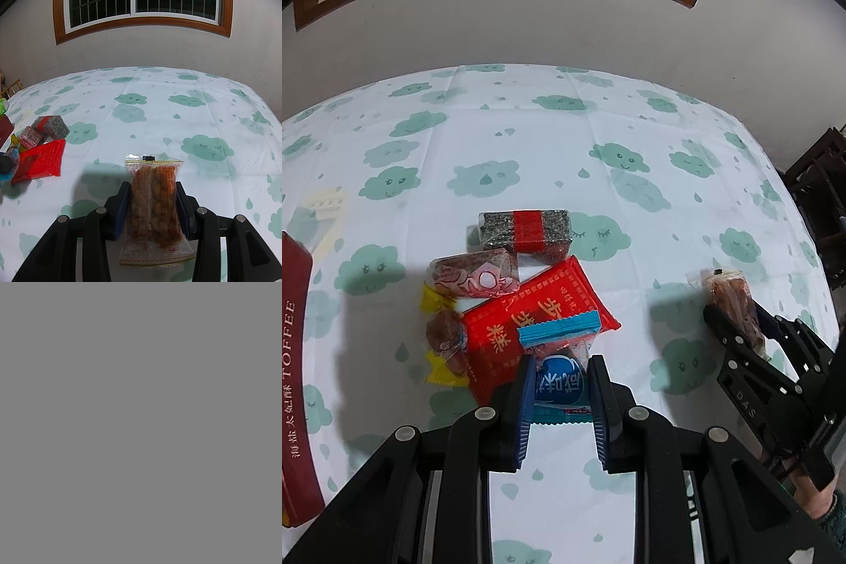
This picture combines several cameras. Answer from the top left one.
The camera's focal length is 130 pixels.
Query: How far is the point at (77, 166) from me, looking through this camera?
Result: 5.9 inches
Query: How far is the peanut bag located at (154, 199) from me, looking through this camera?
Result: 3.7 inches
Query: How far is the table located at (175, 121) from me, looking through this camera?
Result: 7.8 inches
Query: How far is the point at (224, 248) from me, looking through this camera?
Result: 2.9 inches
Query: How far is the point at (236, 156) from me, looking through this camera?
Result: 5.7 inches
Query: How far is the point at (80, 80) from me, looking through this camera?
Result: 14.8 inches
